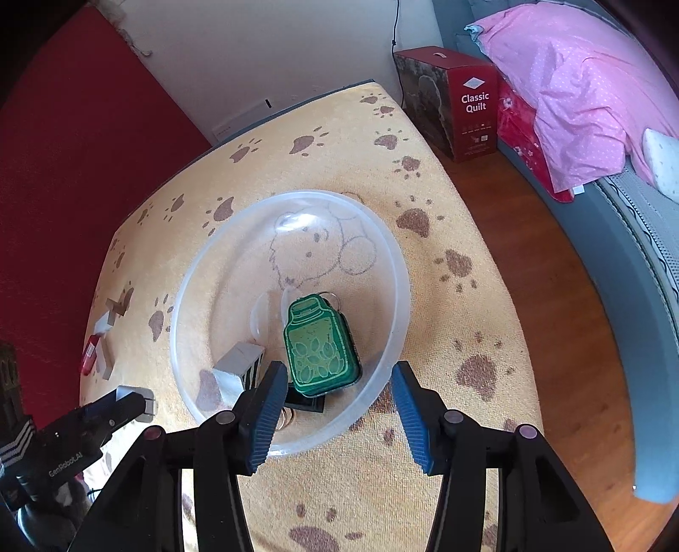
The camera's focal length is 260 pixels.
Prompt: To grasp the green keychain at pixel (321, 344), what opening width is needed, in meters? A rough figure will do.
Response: ~0.04 meters

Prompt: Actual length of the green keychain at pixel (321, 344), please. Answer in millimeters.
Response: ~65 millimeters

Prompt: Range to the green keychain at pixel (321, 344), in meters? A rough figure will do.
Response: ~0.16 meters

